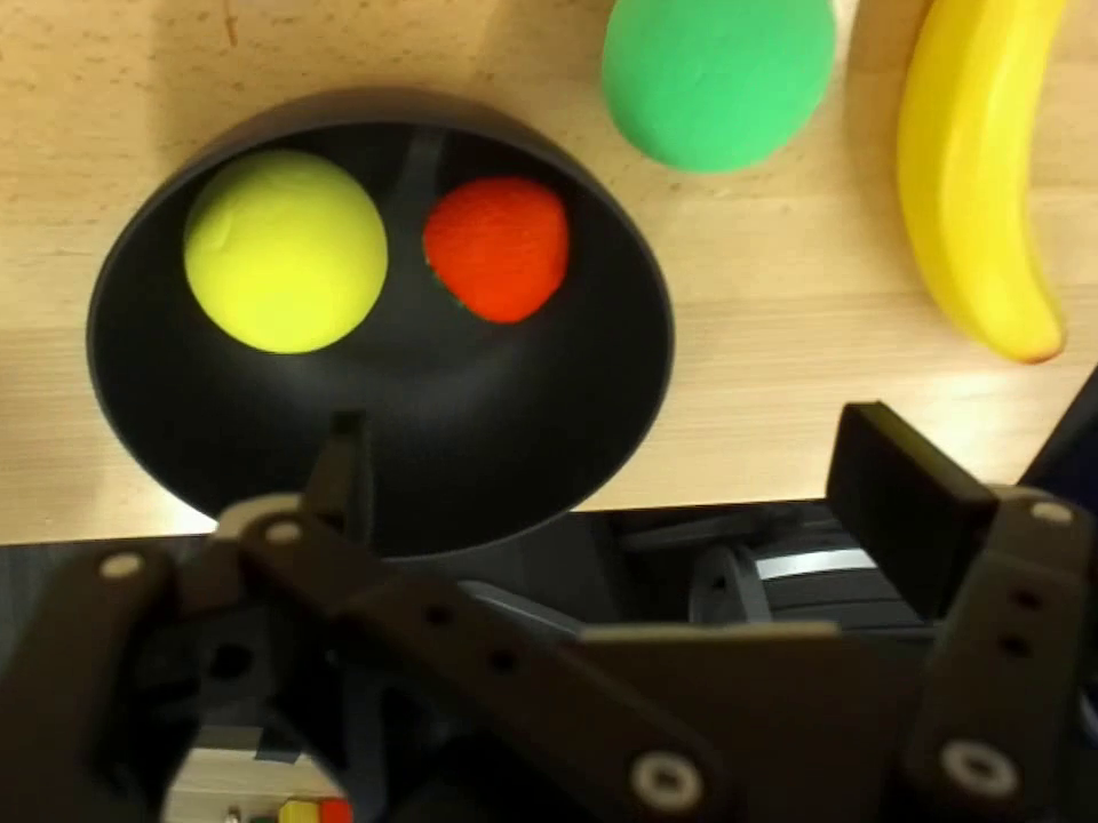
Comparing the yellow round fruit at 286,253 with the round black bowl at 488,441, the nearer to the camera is the yellow round fruit.
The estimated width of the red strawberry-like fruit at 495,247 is 4.5 centimeters.
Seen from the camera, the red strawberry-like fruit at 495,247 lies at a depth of 25.2 centimeters.
